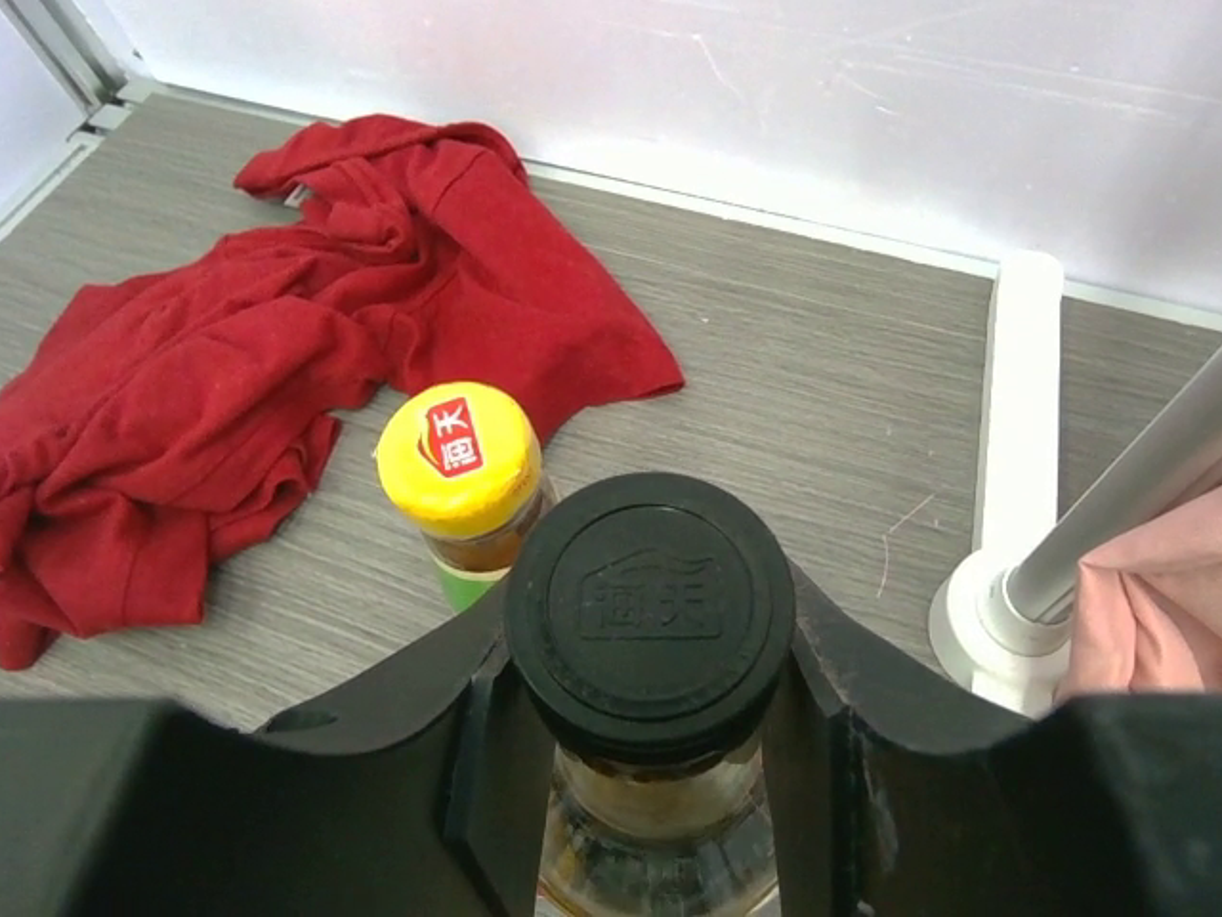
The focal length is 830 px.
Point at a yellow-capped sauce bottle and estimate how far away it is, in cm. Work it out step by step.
Position in the image: (464, 482)
Opposite edges: (412, 518), (539, 445)
Size in the image = sqrt((539 - 412)**2 + (518 - 445)**2) = 146 px
Actual size ~ 3.0 cm
Distance = focal length * actual size / size in the image = 830 * 3.0 / 146 = 17.1 cm
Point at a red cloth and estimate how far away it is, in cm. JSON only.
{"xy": [138, 459], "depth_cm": 34.9}
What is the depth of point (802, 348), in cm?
41.0
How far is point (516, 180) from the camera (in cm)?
44.6
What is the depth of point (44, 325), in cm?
45.1
